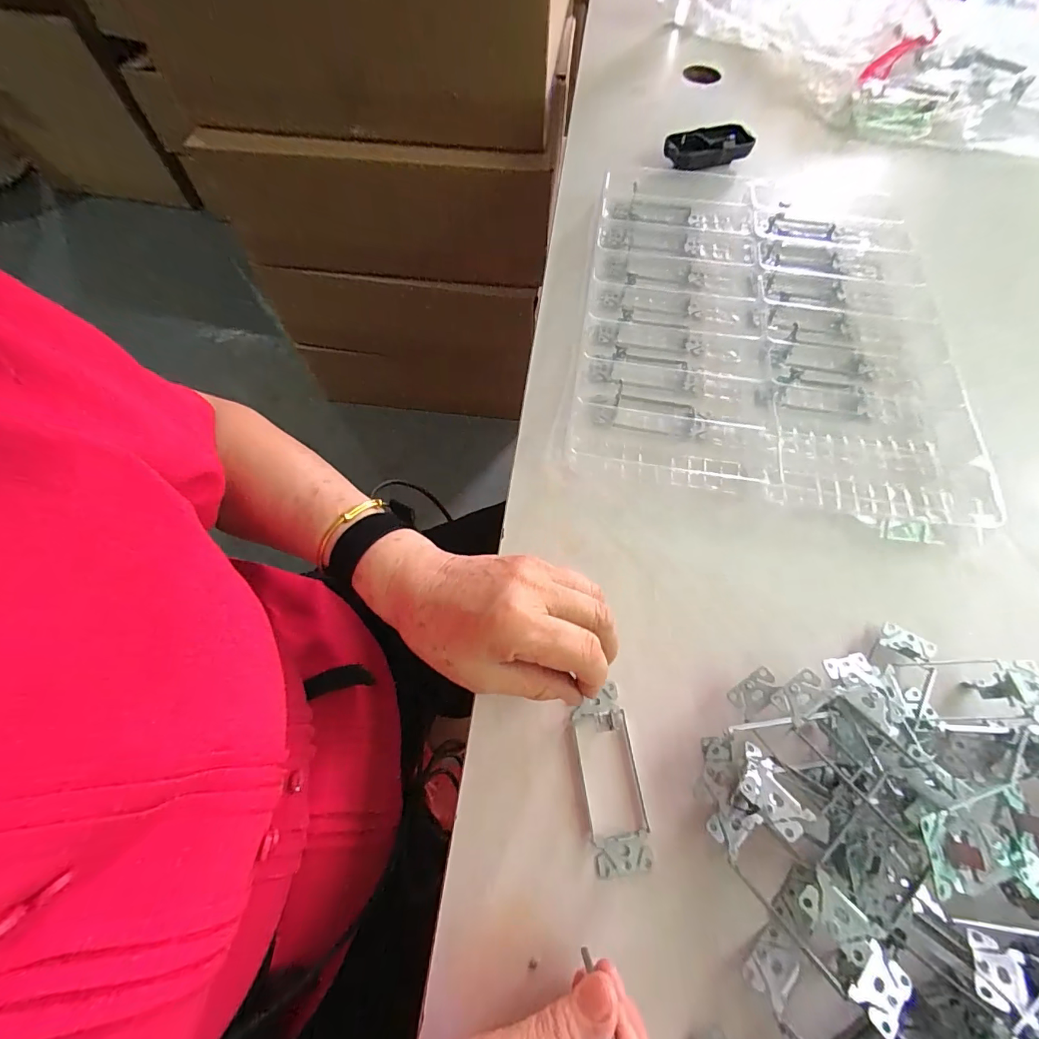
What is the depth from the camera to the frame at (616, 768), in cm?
28.3
